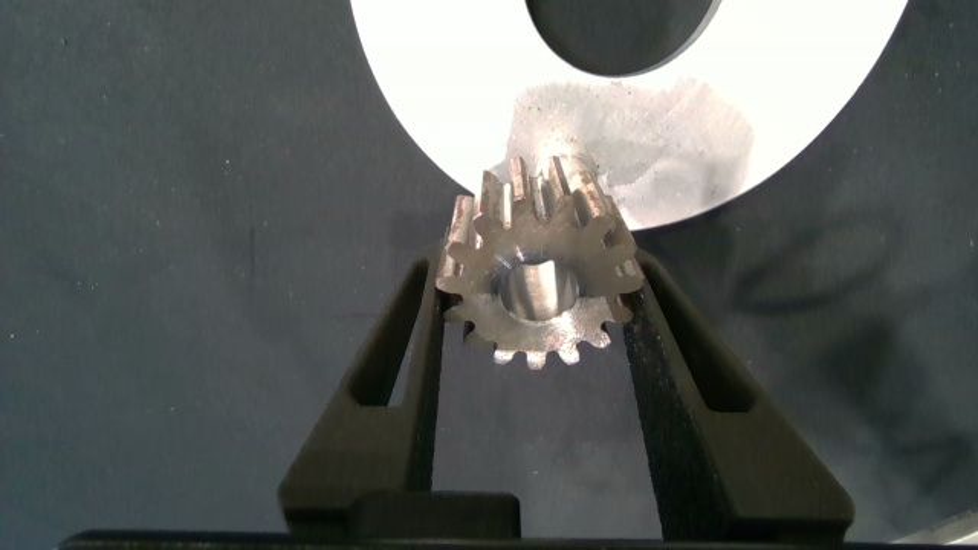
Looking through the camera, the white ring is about 0.14 meters away.
